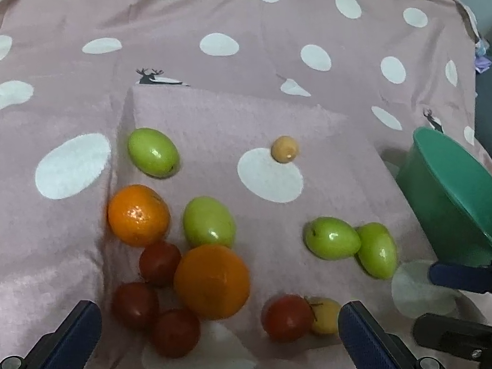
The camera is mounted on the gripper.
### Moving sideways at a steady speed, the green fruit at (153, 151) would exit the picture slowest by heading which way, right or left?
right

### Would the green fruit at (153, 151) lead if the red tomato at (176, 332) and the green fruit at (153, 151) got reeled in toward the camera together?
no

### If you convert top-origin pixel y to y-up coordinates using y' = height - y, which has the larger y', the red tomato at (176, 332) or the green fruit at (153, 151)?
the green fruit

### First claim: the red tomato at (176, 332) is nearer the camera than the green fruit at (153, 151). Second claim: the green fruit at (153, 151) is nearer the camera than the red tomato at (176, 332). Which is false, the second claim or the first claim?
the second claim

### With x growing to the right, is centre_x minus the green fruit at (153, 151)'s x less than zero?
no

